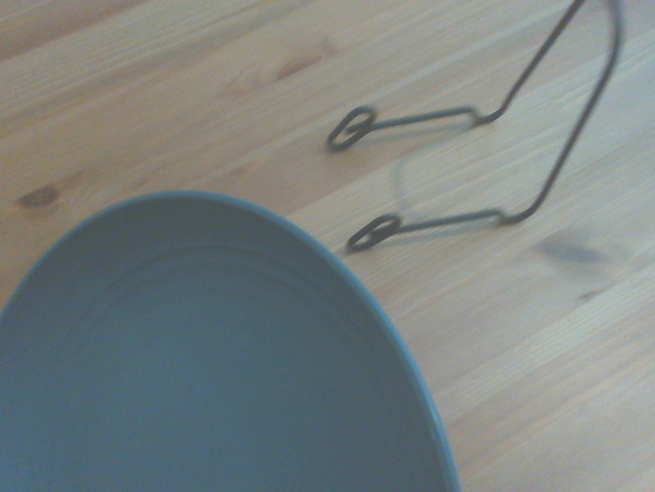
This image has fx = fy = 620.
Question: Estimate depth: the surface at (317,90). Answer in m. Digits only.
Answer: 0.465

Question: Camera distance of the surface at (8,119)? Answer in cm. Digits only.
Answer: 44.9

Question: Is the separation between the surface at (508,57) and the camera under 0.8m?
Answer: yep

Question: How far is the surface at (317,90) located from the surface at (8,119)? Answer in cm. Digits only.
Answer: 22.3

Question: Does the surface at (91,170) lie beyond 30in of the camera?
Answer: nope

